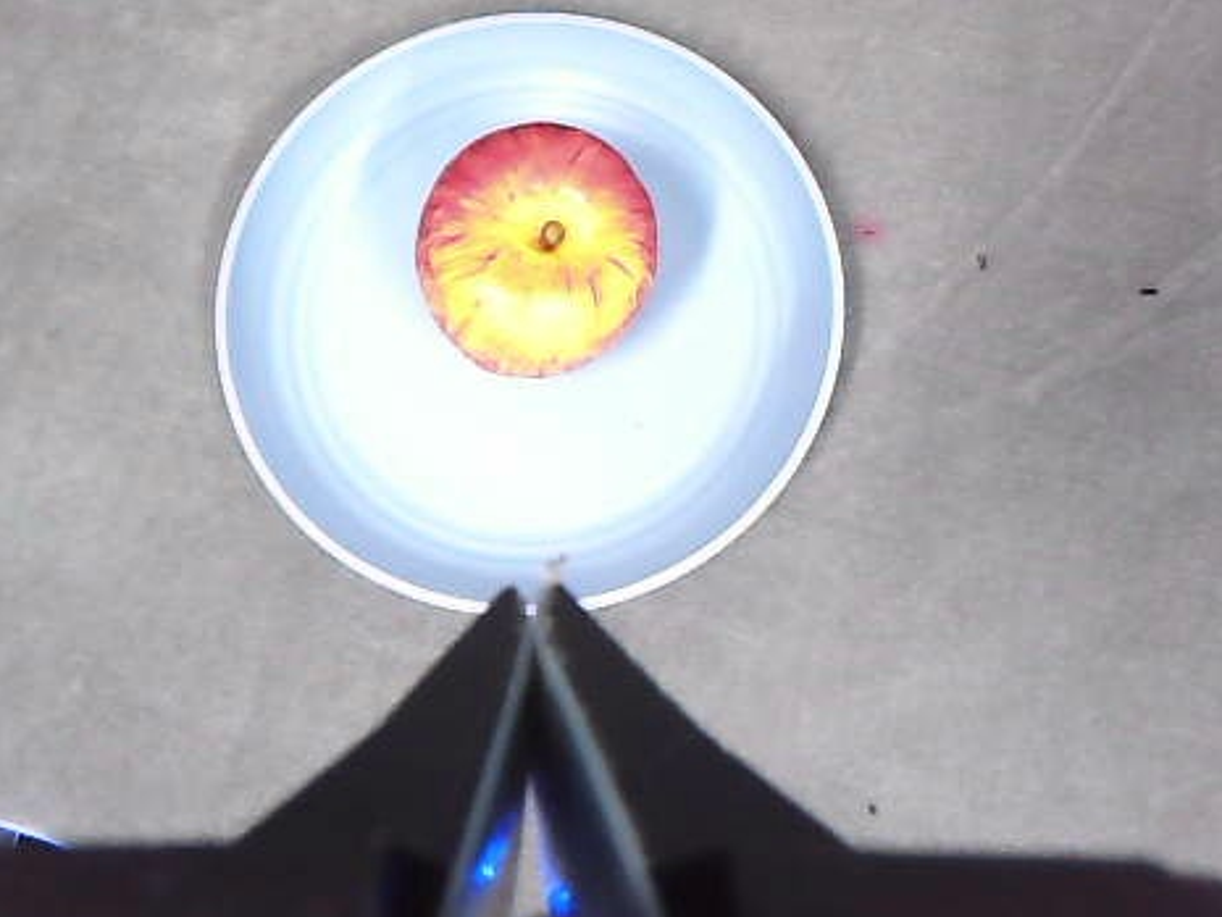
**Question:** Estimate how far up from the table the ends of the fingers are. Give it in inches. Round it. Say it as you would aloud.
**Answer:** ten inches

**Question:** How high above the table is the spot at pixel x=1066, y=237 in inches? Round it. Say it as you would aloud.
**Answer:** zero inches

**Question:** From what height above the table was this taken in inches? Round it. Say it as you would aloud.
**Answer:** fifteen inches

